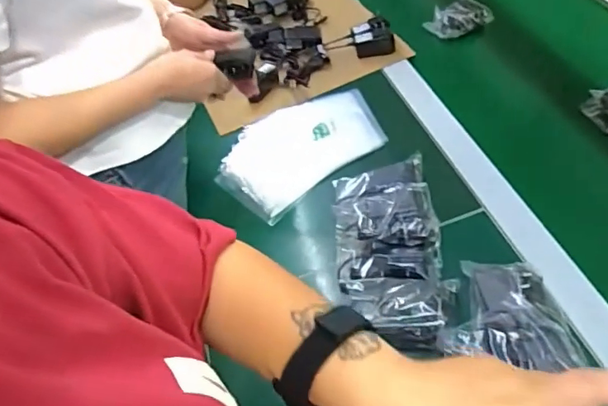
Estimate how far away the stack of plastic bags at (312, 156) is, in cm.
85.5
